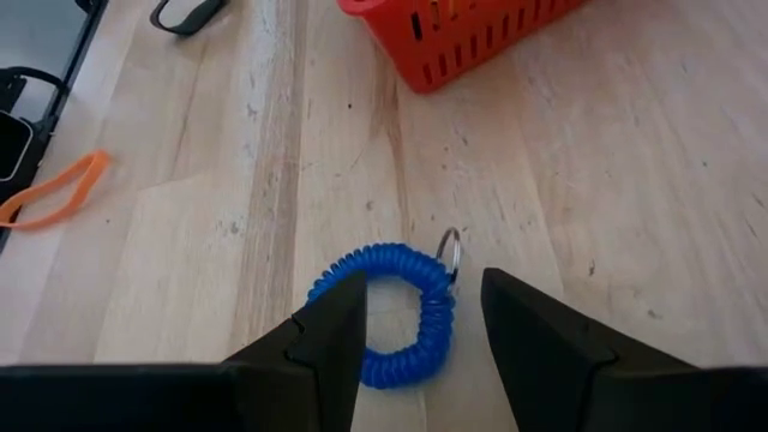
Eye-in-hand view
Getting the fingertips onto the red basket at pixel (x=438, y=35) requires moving 0.8 cm to the right, 6.8 cm up and 5.4 cm forward.
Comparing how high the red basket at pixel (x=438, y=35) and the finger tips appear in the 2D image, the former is higher.
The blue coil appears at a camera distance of 11.4 cm.
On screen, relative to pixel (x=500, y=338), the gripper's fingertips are higher.
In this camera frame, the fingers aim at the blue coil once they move down.
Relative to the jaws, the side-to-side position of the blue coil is 0.7 cm to the left.
